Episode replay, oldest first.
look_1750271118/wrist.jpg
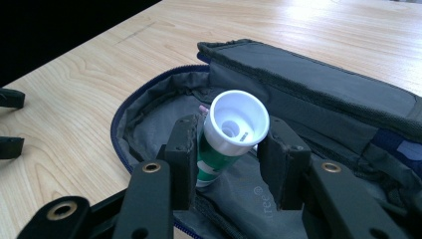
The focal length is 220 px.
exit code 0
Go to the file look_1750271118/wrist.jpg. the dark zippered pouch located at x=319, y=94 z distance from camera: 15.1 cm
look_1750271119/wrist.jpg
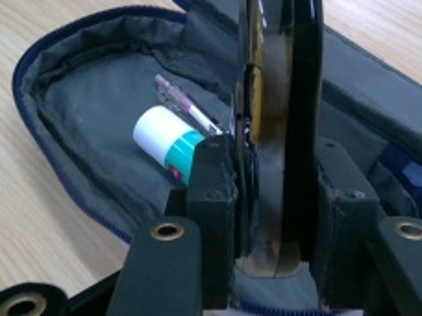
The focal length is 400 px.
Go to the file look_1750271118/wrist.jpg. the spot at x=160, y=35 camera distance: 36.5 cm
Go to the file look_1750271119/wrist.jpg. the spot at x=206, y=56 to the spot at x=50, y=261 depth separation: 6.0 cm
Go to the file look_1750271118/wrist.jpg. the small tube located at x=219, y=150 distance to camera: 8.9 cm
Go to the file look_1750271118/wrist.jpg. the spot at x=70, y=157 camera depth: 22.1 cm
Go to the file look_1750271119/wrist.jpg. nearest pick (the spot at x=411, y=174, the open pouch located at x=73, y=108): the spot at x=411, y=174
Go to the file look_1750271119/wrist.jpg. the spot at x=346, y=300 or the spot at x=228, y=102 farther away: the spot at x=228, y=102
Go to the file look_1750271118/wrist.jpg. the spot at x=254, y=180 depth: 16.1 cm
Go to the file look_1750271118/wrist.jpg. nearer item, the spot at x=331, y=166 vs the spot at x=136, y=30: the spot at x=331, y=166
